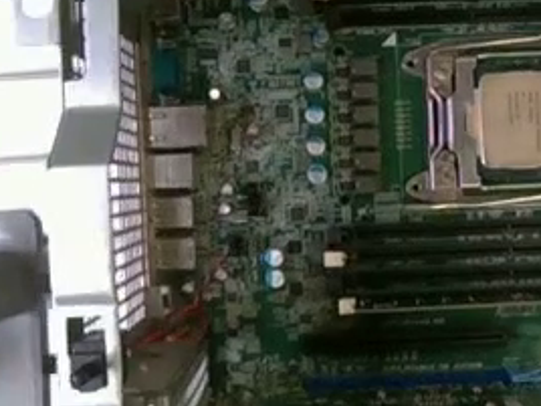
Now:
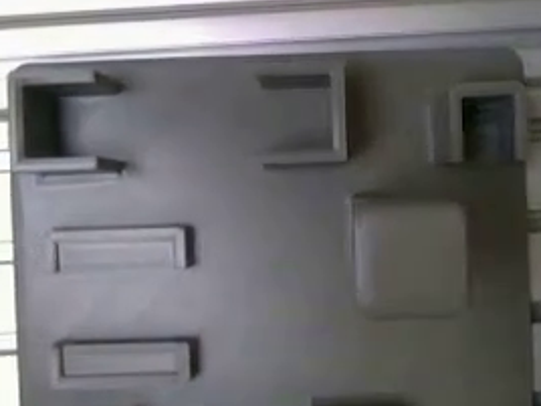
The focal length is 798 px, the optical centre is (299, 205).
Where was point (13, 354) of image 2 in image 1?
out of view
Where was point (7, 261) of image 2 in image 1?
out of view
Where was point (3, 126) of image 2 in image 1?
out of view
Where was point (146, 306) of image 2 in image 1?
out of view
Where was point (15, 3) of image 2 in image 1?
out of view
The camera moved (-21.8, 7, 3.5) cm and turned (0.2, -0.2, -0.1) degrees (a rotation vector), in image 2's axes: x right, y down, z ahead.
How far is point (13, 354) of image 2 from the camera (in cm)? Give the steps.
Match in image 1: out of view, so can't triangulate
Depth by eye ≈ 34.2 cm
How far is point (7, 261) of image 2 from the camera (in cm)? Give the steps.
Match in image 1: out of view, so can't triangulate
Depth by eye ≈ 34.3 cm
